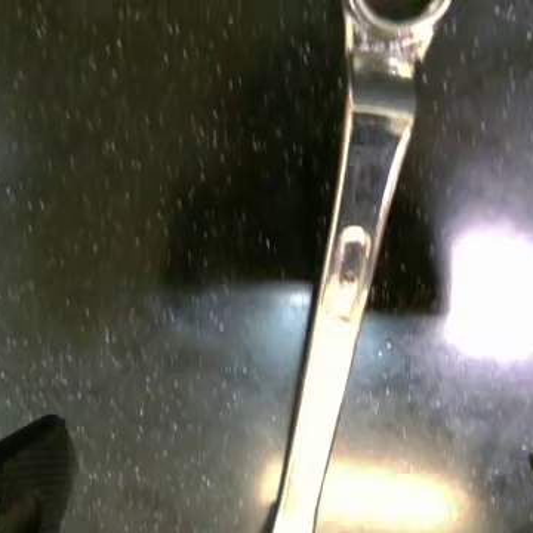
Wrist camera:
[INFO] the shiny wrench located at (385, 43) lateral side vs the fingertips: Right.
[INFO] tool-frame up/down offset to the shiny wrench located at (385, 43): Up by 7cm.
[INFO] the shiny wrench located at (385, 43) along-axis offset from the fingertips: 5cm.
